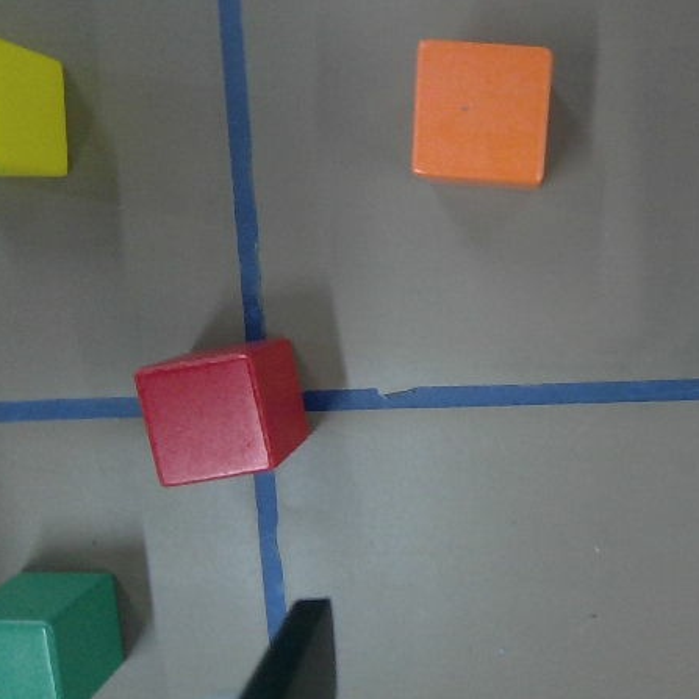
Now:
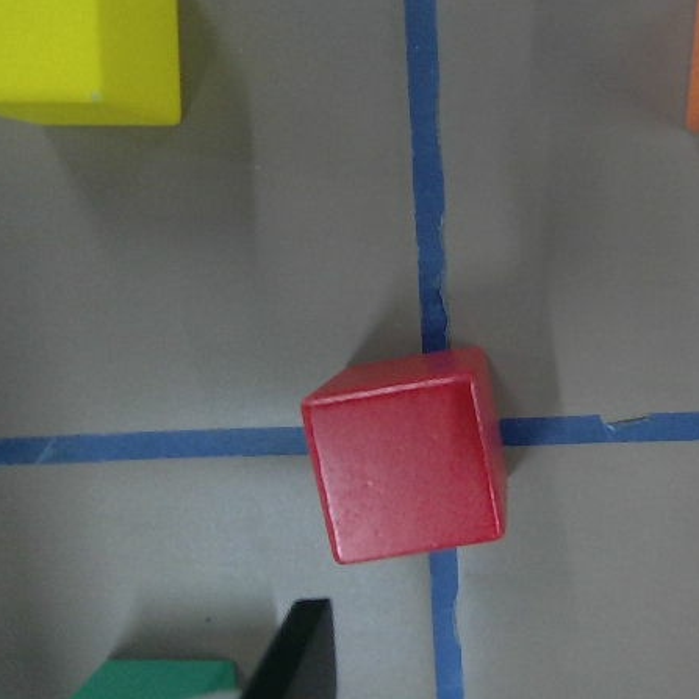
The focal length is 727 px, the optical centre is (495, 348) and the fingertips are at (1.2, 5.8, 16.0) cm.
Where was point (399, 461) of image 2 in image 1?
[202, 414]
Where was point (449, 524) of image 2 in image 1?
[237, 458]
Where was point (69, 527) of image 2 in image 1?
out of view
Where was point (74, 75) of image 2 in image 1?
out of view
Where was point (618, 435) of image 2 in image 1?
[390, 403]
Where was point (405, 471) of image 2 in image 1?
[206, 421]
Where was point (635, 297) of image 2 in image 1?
[398, 302]
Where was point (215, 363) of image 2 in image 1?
[95, 349]
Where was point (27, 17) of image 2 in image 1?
out of view
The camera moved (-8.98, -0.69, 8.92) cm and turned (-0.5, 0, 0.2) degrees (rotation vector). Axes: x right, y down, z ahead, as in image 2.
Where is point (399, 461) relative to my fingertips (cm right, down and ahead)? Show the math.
Same point in image 1: (202, 414)
Lens distortion: small
Corrected for the turn = (202, 414) rotated by (0.5, 0, -0.2) degrees = (202, 409)
Parallax in x = 202 − 399 = -197 px
Pixels from centre = 202 − 495 = -293 px
Depth = (focal length × move right − pixels from centre × move ahead) ÷ parallax = (727 × (-8.98) − (-293) × 8.92) ÷ (-197) = (-6528.46 − (-2613.56)) ÷ (-197) = -3914.9 ÷ (-197) = 19.9 cm
Right of the camera = (x − centre x) × depth ÷ focal length = (399 − 495) × 19.9 ÷ 727 = -2.6 cm
Down from the camera = (y − centre y) × depth ÷ focal length = (461 − 348) × 19.9 ÷ 727 = 3.1 cm
From the fingertips = (right, down, depth) − fingertips = (-2.6, 3.1, 19.9) − (1.2, 5.8, 16.0) = (-3.8, -2.7, 3.9) cm
If I closed now, would that point be between the fingertips? no
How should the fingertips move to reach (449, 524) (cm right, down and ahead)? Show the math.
Same point in image 1: (237, 458)
Lens distortion: small
Corrected for the turn = (237, 458) rotated by (0.5, 0, -0.2) degrees = (238, 452)
Parallax in x = 238 − 449 = -211 px
Pixels from centre = 238 − 495 = -257 px
Depth = (focal length × move right − pixels from centre × move ahead) ÷ parallax = (727 × (-8.98) − (-257) × 8.92) ÷ (-211) = (-6528.46 − (-2292.44)) ÷ (-211) = -4236.02 ÷ (-211) = 20.1 cm
Right of the camera = (x − centre x) × depth ÷ focal length = (449 − 495) × 20.1 ÷ 727 = -1.3 cm
Down from the camera = (y − centre y) × depth ÷ focal length = (524 − 348) × 20.1 ÷ 727 = 4.9 cm
From the fingertips = (right, down, depth) − fingertips = (-1.3, 4.9, 20.1) − (1.2, 5.8, 16.0) = (-2.5, -0.9, 4.1) cm
If I closed now, would that point be between the fingertips? no
